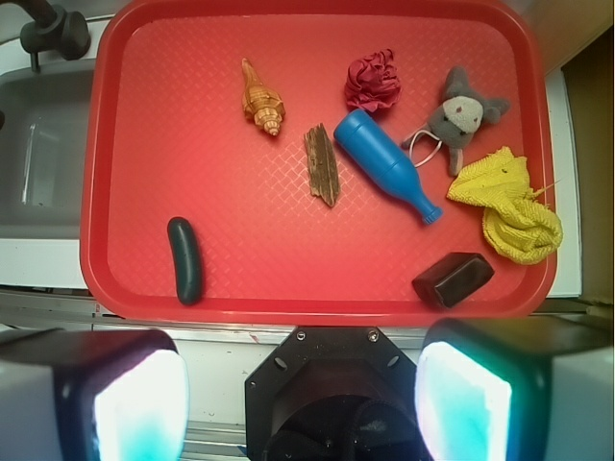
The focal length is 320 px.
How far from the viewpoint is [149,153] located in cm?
29.1

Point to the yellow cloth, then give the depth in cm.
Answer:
(509,206), 24.3 cm

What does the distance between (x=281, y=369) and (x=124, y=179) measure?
221 mm

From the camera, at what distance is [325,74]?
0.958 feet

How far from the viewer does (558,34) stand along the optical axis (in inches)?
9.71

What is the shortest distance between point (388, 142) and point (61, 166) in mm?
306

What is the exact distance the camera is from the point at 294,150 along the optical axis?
11.36 inches

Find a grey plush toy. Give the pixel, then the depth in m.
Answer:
(458, 117), 0.247 m

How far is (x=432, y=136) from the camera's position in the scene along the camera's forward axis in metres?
0.268

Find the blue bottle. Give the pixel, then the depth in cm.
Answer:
[386, 166], 25.7 cm

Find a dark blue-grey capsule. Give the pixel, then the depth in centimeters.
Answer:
[184,259], 26.1 centimeters

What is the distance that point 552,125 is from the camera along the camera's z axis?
28.6 cm

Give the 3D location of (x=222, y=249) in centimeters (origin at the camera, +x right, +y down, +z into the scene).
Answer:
(-6.2, 1.3, 28.4)

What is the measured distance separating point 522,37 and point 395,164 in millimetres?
190

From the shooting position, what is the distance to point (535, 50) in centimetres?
27.2

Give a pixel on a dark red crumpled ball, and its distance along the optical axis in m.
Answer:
(373, 80), 0.250 m

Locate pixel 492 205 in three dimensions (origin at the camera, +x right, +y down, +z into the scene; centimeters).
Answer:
(16.2, -2.4, 25.0)

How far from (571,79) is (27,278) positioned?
571 millimetres

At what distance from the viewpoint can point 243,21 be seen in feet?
0.974

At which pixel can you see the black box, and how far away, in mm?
(452, 278), 232 mm
